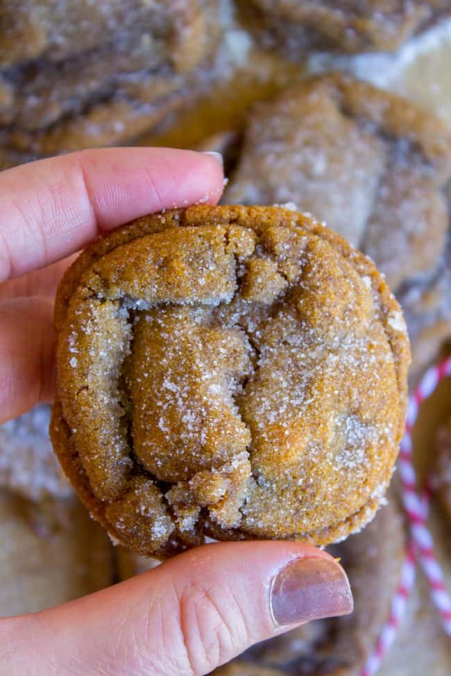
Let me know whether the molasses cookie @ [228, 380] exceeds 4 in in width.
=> No
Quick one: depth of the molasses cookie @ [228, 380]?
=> 17.9 cm
